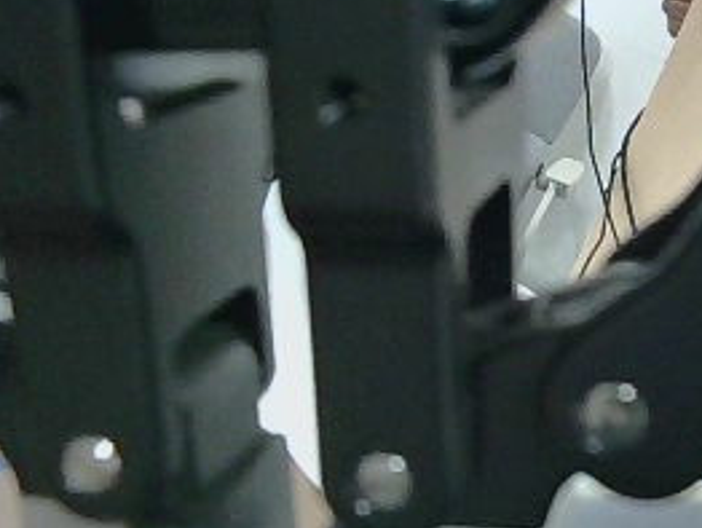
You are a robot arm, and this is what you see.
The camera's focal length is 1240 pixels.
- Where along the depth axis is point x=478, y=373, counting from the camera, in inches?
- 3.5in.
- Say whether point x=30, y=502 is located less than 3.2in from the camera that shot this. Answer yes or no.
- No.
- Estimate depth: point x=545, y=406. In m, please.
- 0.086m.
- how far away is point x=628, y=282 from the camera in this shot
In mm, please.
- 83mm.
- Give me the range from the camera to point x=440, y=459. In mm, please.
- 88mm.
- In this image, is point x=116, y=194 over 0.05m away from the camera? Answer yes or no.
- Yes.
